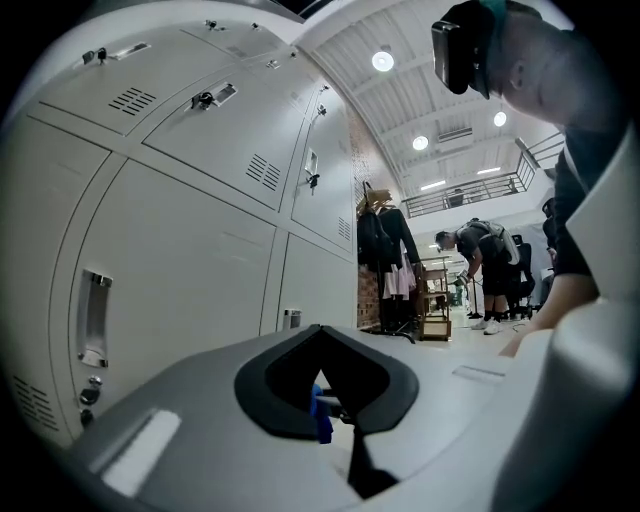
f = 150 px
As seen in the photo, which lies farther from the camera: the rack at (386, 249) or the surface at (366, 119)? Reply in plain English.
the surface at (366, 119)
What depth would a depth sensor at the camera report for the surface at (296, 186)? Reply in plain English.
0.3 m or so.
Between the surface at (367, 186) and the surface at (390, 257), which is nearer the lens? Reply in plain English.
The surface at (390, 257) is closest.
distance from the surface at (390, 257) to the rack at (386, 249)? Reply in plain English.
Around 0.1 m.
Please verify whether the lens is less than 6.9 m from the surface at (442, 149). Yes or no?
yes
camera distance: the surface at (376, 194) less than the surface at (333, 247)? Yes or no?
no
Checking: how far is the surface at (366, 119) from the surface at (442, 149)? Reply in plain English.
Just about 2.4 m.
